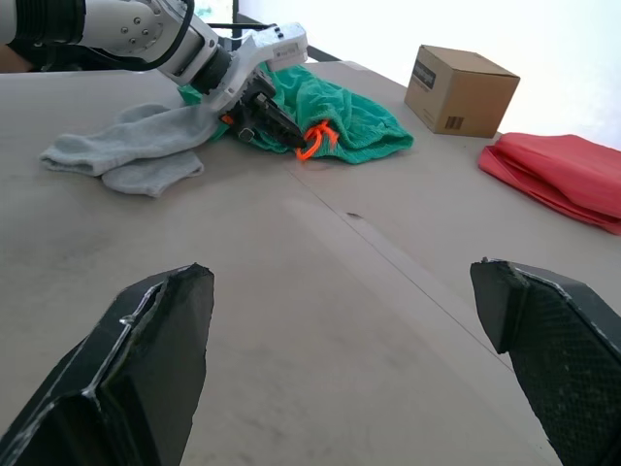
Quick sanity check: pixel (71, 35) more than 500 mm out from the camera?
no
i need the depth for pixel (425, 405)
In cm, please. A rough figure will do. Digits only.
20
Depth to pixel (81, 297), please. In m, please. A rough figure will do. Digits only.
0.24
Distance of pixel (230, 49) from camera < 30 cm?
no
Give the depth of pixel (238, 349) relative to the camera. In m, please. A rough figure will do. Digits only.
0.22
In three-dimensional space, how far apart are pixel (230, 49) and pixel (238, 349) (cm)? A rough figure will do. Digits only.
31
